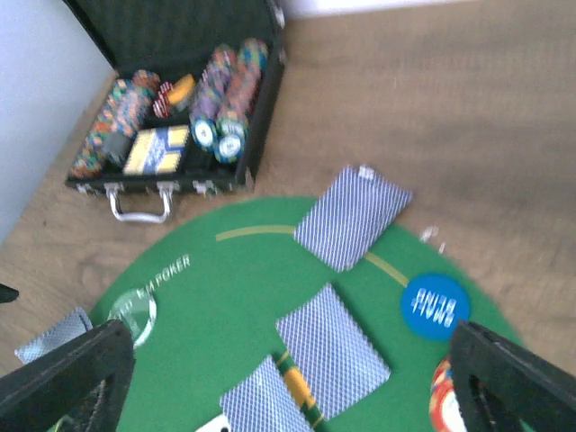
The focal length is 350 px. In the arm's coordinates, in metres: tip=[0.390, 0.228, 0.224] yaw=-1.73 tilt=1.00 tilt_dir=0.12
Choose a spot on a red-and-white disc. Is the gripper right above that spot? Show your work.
Red-and-white disc: pixel (445, 401)
Spot straight below the gripper: (397, 385)
Offset right in the image ~ 0.032 m
Offset up in the image ~ -0.011 m
Image right, in the arm's axes = (cos(yaw), sin(yaw)) = (cos(-1.73), sin(-1.73)) = (-0.159, -0.987)
Image up, in the arm's axes = (-sin(yaw), cos(yaw)) = (0.987, -0.159)
Move = offset right * image right + offset up * image up = 0.032 * (-0.159, -0.987) + (-0.011) * (0.987, -0.159) = (-0.016, -0.030) m
New position = tip + move = (0.390, 0.228) + (-0.016, -0.030) = (0.374, 0.198) m
Length of the move = sqrt((-0.016)**2 + (-0.030)**2) = 0.034 m
Lined up (within 0.02 m)? 0.034 >= 0.02, so no
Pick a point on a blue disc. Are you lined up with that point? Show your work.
Blue disc: pixel (436, 306)
Spot straight below the gripper: (397, 385)
Offset right in the image ~ 0.036 m
Offset up in the image ~ 0.052 m
Image right, in the arm's axes = (cos(yaw), sin(yaw)) = (cos(-1.73), sin(-1.73)) = (-0.159, -0.987)
Image up, in the arm's axes = (-sin(yaw), cos(yaw)) = (0.987, -0.159)
Move = offset right * image right + offset up * image up = 0.036 * (-0.159, -0.987) + 0.052 * (0.987, -0.159) = (0.046, -0.044) m
New position = tip + move = (0.390, 0.228) + (0.046, -0.044) = (0.436, 0.184) m
Length of the move = sqrt(0.046**2 + (-0.044)**2) = 0.064 m
Lined up (within 0.02 m)? 0.064 >= 0.02, so no
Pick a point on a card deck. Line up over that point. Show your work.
Card deck: pixel (157, 148)
Spot straight below the gripper: (397, 385)
Offset right in the image ~ -0.258 m
Offset up in the image ~ 0.278 m
Image right, in the arm's axes = (cos(yaw), sin(yaw)) = (cos(-1.73), sin(-1.73)) = (-0.159, -0.987)
Image up, in the arm's axes = (-sin(yaw), cos(yaw)) = (0.987, -0.159)
Move = offset right * image right + offset up * image up = -0.258 * (-0.159, -0.987) + 0.278 * (0.987, -0.159) = (0.315, 0.210) m
New position = tip + move = (0.390, 0.228) + (0.315, 0.210) = (0.705, 0.438) m
Length of the move = sqrt(0.315**2 + 0.210**2) = 0.379 m
Lined up before moving (within 0.02 m)? 0.379 >= 0.02, so no
